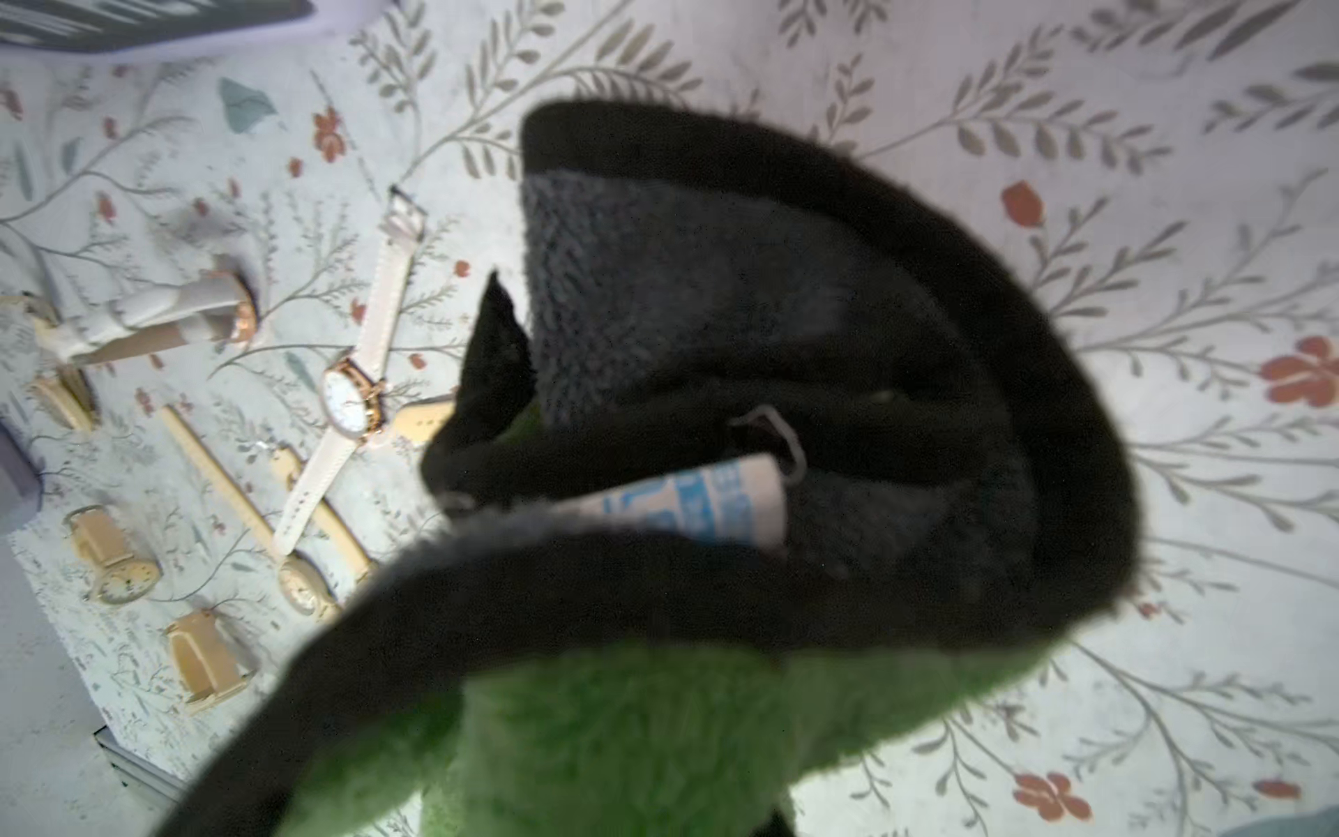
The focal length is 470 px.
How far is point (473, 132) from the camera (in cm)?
14.9
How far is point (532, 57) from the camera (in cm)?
13.5
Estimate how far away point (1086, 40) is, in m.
0.094
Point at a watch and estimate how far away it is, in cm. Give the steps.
Location: (356, 376)
Endpoints: (328, 368), (384, 384)
Apparent size = sqrt((384 - 328)**2 + (384 - 368)**2) = 58 px
Physical size ~ 2.4 cm
Depth = focal length * physical size / apparent size = 470 * 2.4 / 58 = 19.4 cm
